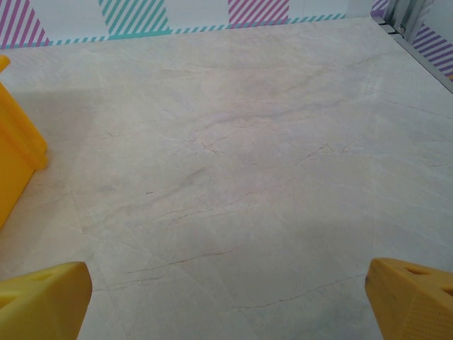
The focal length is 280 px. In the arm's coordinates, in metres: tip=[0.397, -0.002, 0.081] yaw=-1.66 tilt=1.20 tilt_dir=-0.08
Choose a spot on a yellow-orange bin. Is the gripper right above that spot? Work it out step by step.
Yellow-orange bin: at (23, 145)
Where the gripper would land: (232, 327)
Gap right in the picture ~ -0.146 m
Gap up in the picture ~ 0.110 m
Picture right, in the arm's axes = (cos(yaw), sin(yaw)) = (cos(-1.66), sin(-1.66)) = (-0.089, -0.996)
Picture up, in the arm's axes = (-sin(yaw), cos(yaw)) = (0.996, -0.089)
Move = gap right * picture right + gap up * picture up = -0.146 * (-0.089, -0.996) + 0.110 * (0.996, -0.089) = (0.123, 0.136) m
Target = tip + move = (0.397, -0.002) + (0.123, 0.136) = (0.520, 0.134) m
Length of the move = sqrt(0.123**2 + 0.136**2) = 0.183 m
Lined up (within 0.02 m)? 0.183 >= 0.02, so no
